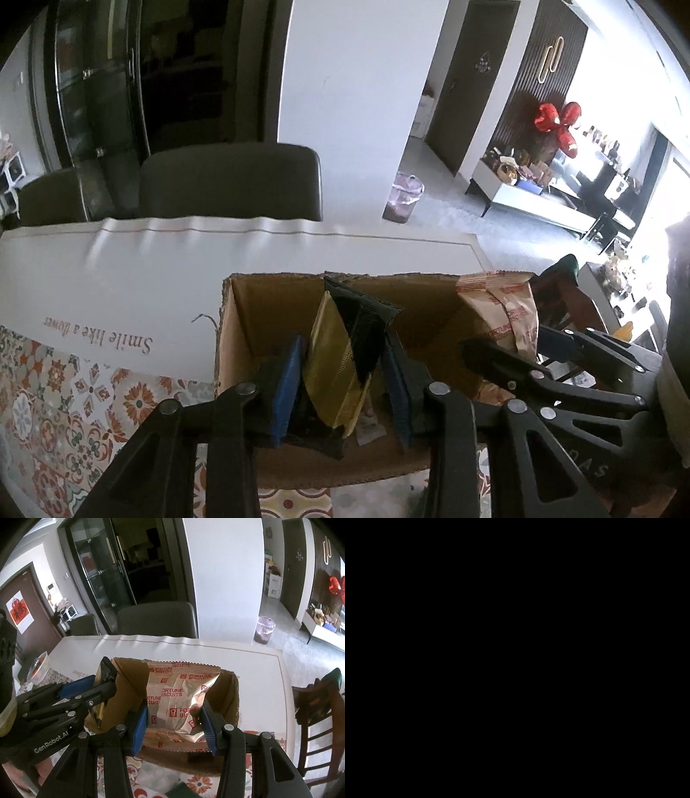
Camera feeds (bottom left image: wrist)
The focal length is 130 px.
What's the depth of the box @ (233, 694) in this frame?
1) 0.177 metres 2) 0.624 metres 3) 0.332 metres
1) 0.177 metres
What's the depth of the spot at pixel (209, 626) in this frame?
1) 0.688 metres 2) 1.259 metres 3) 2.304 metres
2) 1.259 metres
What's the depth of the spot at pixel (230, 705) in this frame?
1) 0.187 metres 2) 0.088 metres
1) 0.187 metres
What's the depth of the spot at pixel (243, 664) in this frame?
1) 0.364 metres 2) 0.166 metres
1) 0.364 metres
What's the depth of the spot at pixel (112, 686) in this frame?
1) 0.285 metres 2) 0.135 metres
2) 0.135 metres
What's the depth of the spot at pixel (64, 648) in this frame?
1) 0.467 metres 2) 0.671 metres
2) 0.671 metres
